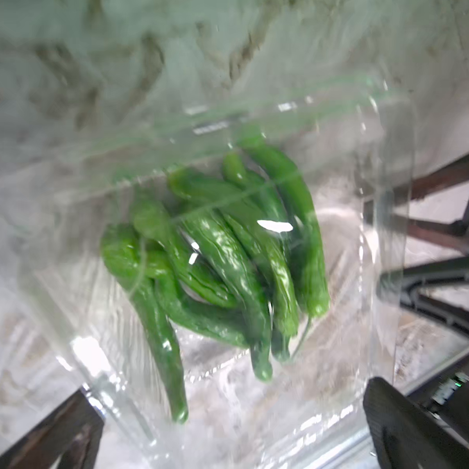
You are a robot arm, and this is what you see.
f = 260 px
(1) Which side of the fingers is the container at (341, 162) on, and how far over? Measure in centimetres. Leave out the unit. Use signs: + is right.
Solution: 6.6
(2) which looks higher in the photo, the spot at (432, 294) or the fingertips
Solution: the spot at (432, 294)
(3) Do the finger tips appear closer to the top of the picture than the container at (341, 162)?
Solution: no
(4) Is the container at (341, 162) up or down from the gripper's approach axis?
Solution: up
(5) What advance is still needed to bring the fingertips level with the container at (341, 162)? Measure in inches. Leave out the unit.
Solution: 4.3
